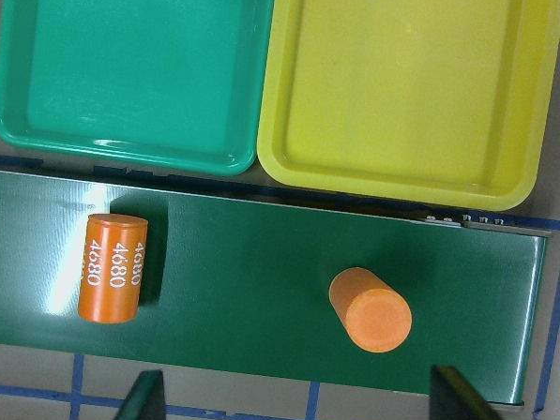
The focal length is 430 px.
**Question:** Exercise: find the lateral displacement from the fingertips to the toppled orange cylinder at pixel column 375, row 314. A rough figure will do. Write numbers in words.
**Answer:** right: seven centimetres

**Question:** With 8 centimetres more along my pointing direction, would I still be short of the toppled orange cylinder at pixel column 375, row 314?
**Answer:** yes

